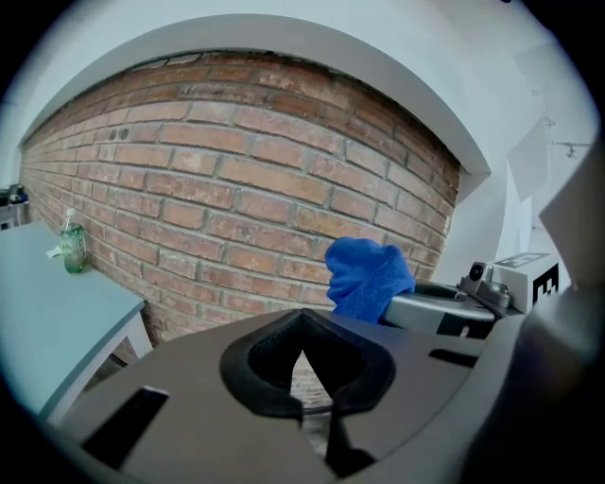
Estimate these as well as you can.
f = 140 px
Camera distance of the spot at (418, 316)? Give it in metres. The camera is 0.087 metres from the spot at (418, 316).
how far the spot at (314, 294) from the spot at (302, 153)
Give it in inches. Around 12.7 inches, point to point.
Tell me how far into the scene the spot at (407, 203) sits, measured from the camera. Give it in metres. Maybe 0.337 metres.
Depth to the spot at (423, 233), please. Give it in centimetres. 36.7 centimetres, roughly.
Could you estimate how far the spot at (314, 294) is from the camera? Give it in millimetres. It's about 338 millimetres away.
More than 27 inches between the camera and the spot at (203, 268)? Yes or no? no
